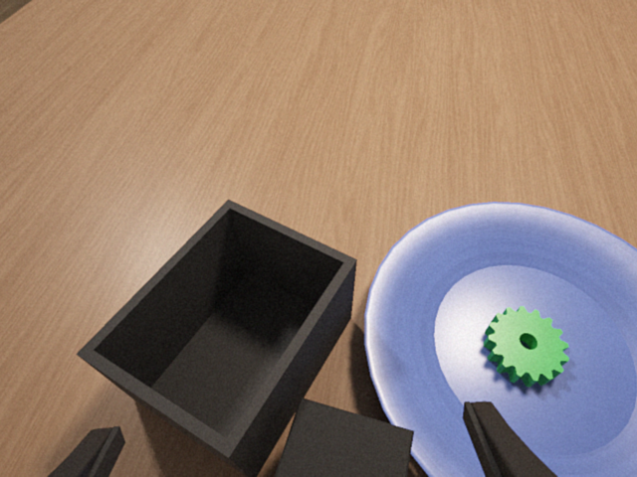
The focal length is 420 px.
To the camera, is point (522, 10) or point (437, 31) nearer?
point (437, 31)

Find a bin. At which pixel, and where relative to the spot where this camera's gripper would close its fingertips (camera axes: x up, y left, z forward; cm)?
(230,333), offset (-2.3, 5.4, 19.1)

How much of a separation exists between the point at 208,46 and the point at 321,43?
5.37 inches

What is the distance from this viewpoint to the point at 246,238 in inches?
10.89

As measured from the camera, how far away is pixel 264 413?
19.6 centimetres

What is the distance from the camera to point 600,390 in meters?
0.25

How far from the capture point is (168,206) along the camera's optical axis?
0.36m

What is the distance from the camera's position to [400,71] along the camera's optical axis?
47.7 centimetres

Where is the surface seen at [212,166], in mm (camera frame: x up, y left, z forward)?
(65, 96, 386)

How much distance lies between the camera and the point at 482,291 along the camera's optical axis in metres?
0.30

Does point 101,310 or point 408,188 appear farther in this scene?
point 408,188

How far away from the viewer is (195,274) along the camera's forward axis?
255mm

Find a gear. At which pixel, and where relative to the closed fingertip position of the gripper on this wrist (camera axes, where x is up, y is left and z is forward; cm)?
(537, 340), offset (-2.5, -14.6, 16.8)

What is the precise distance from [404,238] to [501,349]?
0.327 feet

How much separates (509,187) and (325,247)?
215 mm

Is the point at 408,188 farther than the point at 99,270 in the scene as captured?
Yes

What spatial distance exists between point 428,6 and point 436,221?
16.00 inches

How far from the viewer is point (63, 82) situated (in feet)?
1.53

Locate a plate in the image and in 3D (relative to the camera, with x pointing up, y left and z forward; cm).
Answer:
[614,323], at (-5.9, -20.6, 28.0)

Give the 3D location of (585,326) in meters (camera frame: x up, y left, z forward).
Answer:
(-0.061, -0.185, 0.280)
